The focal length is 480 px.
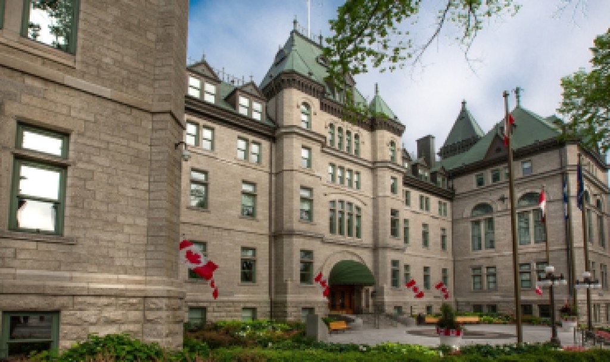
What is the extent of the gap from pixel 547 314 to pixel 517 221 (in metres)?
8.40

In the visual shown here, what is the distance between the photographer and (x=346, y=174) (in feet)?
122

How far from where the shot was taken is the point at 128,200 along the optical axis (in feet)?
38.8

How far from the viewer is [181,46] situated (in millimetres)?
14164

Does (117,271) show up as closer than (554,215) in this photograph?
Yes

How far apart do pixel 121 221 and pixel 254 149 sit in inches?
799

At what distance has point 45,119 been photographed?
1062 cm

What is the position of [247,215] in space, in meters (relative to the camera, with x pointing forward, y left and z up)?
(30.41, 3.64, -2.17)

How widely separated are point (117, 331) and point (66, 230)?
8.42 ft

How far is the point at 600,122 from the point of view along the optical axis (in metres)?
20.4

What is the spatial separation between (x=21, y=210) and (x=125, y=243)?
7.85 feet

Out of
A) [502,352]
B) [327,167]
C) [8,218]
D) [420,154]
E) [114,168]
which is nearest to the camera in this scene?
[8,218]

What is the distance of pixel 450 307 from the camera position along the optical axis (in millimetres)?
17703

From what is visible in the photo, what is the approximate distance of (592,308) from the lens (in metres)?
39.3

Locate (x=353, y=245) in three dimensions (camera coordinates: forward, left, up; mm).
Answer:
(36312, -3676, -4894)

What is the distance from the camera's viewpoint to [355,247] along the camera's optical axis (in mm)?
36594

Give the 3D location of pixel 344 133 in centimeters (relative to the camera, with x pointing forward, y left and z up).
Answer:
(3756, -310, 376)

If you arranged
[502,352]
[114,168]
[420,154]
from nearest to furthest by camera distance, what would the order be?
[114,168]
[502,352]
[420,154]

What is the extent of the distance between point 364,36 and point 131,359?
965 centimetres

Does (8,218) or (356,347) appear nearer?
(8,218)

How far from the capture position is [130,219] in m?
11.8

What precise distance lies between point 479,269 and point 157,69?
136 ft

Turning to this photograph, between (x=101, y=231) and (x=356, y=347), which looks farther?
(x=356, y=347)
